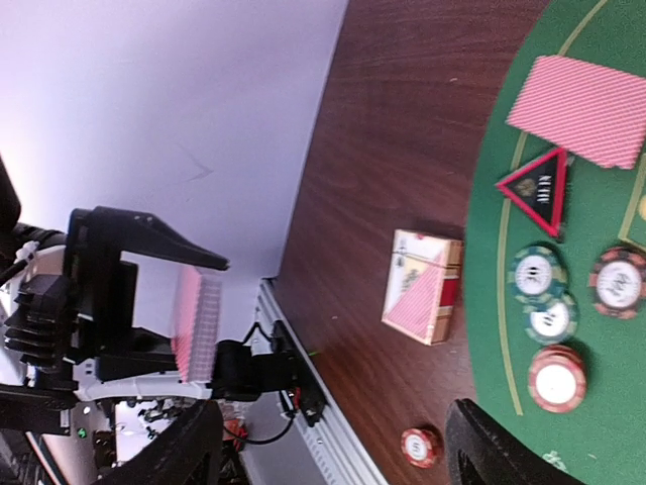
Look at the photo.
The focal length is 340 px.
Is it the case that the card box at (424, 286) is closer to the camera than the red-black triangle marker at (535, 186)?
Answer:
no
What's the depth to the spot at (308, 272)?
Answer:
20.5 inches
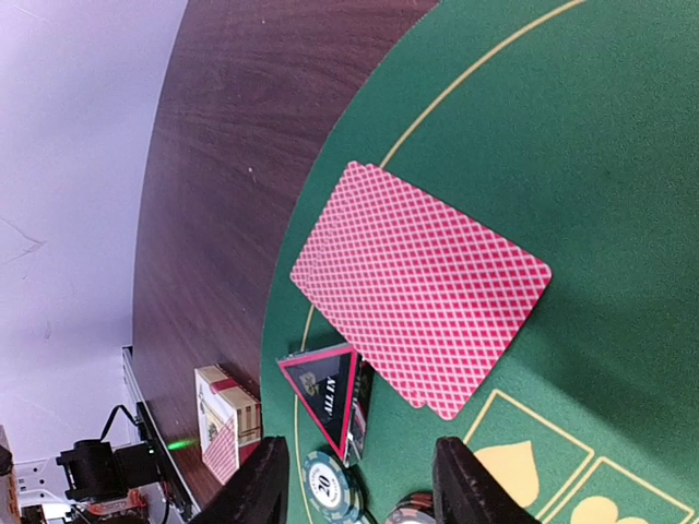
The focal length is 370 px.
Is it the case that the red-black triangle marker at (326, 393) is closer to the camera than the spot at (589, 435)?
Answer:
no
What's the depth to the spot at (89, 385)?
Answer:
21.2 inches
